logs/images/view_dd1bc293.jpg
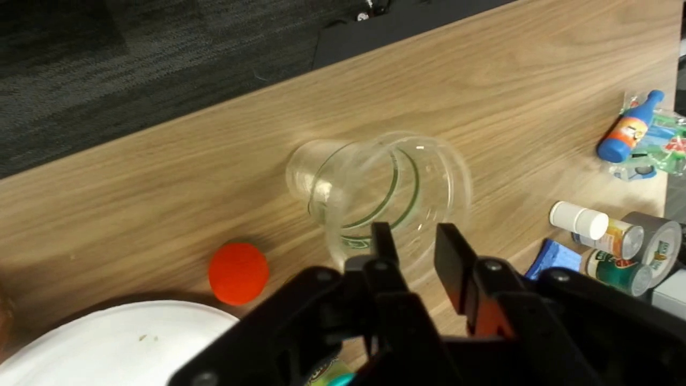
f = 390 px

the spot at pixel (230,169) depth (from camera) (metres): 0.295
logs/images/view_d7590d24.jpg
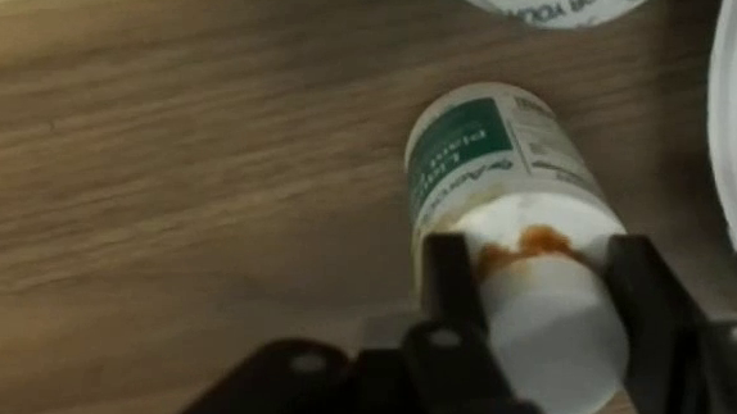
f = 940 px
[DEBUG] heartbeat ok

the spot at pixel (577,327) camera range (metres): 0.156
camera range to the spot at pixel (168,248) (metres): 0.252
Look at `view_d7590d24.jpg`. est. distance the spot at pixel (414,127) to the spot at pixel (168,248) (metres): 0.073
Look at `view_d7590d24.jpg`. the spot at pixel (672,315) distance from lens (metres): 0.139
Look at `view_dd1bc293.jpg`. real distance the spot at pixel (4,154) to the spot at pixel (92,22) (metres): 0.438
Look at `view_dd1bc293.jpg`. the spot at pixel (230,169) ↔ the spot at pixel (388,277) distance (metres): 0.204
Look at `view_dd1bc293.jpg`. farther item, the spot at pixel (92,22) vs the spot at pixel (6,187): spot at pixel (92,22)
